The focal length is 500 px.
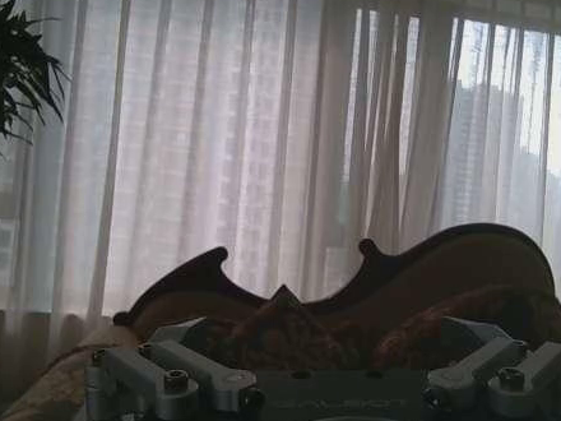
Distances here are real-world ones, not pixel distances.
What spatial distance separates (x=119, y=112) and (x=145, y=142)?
0.177 metres

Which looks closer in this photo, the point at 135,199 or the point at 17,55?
the point at 17,55

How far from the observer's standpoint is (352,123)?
8.036 ft

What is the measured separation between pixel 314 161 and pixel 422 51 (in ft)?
2.644

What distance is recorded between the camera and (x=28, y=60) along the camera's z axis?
165.9cm

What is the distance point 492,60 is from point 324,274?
1425 mm

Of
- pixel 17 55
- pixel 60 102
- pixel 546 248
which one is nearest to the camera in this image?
pixel 17 55

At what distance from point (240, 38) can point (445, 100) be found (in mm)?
1078

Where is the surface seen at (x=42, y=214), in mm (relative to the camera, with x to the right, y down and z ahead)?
(-1066, 19, 2274)

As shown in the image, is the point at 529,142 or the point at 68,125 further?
the point at 529,142

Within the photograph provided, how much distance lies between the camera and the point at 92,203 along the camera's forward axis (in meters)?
2.297

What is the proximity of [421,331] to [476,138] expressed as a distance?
1326mm

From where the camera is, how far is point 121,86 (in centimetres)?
230.9

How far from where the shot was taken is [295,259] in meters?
2.416

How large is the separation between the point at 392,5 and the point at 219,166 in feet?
3.873

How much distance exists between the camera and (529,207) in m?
2.576

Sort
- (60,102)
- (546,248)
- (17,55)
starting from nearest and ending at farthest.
(17,55), (60,102), (546,248)

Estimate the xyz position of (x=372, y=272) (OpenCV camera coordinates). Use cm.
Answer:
(34.7, 23.1, 186.8)

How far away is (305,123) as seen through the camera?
7.940 ft

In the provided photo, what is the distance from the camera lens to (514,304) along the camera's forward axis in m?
1.645

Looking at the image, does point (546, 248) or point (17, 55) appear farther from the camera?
point (546, 248)

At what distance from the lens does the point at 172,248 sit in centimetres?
234.4

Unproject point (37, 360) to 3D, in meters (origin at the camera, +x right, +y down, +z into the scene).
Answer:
(-1.094, 0.675, 2.278)
